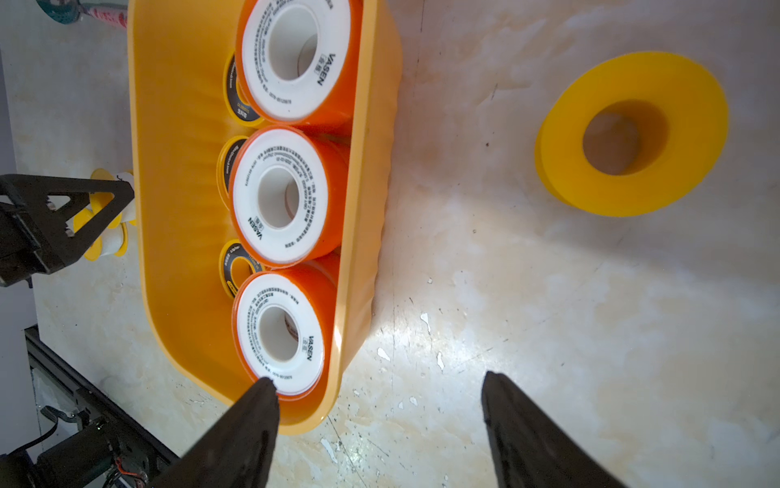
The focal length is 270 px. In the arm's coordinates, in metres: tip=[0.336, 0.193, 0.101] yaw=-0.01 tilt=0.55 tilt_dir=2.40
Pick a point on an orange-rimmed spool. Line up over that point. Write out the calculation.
Orange-rimmed spool: at (285, 300)
Going straight down, the gripper lands at: (441, 307)
Gap right in the picture ≈ -0.080 m
Gap up in the picture ≈ 0.008 m
Picture right, in the arm's axes = (cos(yaw), sin(yaw)) = (cos(-0.01), sin(-0.01)) = (1.000, -0.010)
Picture up, in the arm's axes = (-sin(yaw), cos(yaw)) = (0.010, 1.000)
Move = gap right × picture right + gap up × picture up = -0.080 × (1.000, -0.010) + 0.008 × (0.010, 1.000) = (-0.080, 0.009) m
Target = tip + move = (0.336, 0.193) + (-0.080, 0.009) = (0.256, 0.202) m
Distance to move = √((-0.080)² + 0.009²) = 0.081 m
Lined up before the move (within 0.02 m)? 0.081 ≥ 0.02, so no
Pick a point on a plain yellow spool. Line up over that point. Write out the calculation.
Plain yellow spool: at (662, 90)
Going straight down, the gripper lands at: (441, 307)
Gap right in the picture ≈ 0.087 m
Gap up in the picture ≈ 0.101 m
Picture right, in the arm's axes = (cos(yaw), sin(yaw)) = (cos(-0.01), sin(-0.01)) = (1.000, -0.010)
Picture up, in the arm's axes = (-sin(yaw), cos(yaw)) = (0.010, 1.000)
Move = gap right × picture right + gap up × picture up = 0.087 × (1.000, -0.010) + 0.101 × (0.010, 1.000) = (0.088, 0.100) m
Target = tip + move = (0.336, 0.193) + (0.088, 0.100) = (0.424, 0.293) m
Distance to move = √(0.088² + 0.100²) = 0.133 m
Lined up before the move (within 0.02 m)? 0.133 ≥ 0.02, so no
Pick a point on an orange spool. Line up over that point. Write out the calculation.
Orange spool: at (288, 177)
Going straight down, the gripper lands at: (441, 307)
Gap right in the picture ≈ -0.078 m
Gap up in the picture ≈ 0.075 m
Picture right, in the arm's axes = (cos(yaw), sin(yaw)) = (cos(-0.01), sin(-0.01)) = (1.000, -0.010)
Picture up, in the arm's axes = (-sin(yaw), cos(yaw)) = (0.010, 1.000)
Move = gap right × picture right + gap up × picture up = -0.078 × (1.000, -0.010) + 0.075 × (0.010, 1.000) = (-0.077, 0.076) m
Target = tip + move = (0.336, 0.193) + (-0.077, 0.076) = (0.259, 0.269) m
Distance to move = √((-0.077)² + 0.076²) = 0.108 m
Lined up before the move (within 0.02 m)? 0.108 ≥ 0.02, so no
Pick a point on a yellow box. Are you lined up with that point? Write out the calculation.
Yellow box: at (180, 36)
Going straight down, the gripper lands at: (441, 307)
Gap right in the picture ≈ -0.164 m
Gap up in the picture ≈ 0.161 m
Picture right, in the arm's axes = (cos(yaw), sin(yaw)) = (cos(-0.01), sin(-0.01)) = (1.000, -0.010)
Picture up, in the arm's axes = (-sin(yaw), cos(yaw)) = (0.010, 1.000)
Move = gap right × picture right + gap up × picture up = -0.164 × (1.000, -0.010) + 0.161 × (0.010, 1.000) = (-0.162, 0.163) m
Target = tip + move = (0.336, 0.193) + (-0.162, 0.163) = (0.174, 0.356) m
Distance to move = √((-0.162)² + 0.163²) = 0.230 m
Lined up (within 0.02 m)? 0.230 ≥ 0.02, so no
